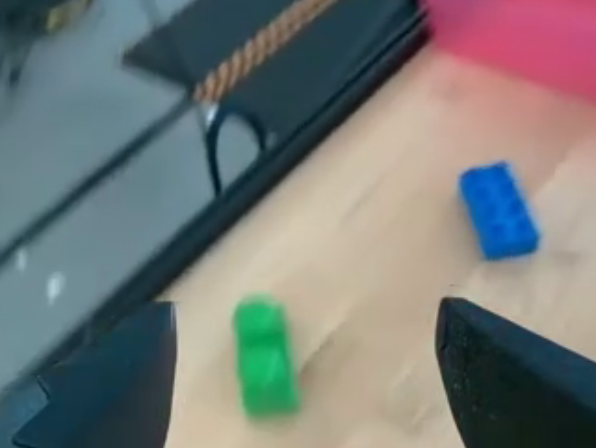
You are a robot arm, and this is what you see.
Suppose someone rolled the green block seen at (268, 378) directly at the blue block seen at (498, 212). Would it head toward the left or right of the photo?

right

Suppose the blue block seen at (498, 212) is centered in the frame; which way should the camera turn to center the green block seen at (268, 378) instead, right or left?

left

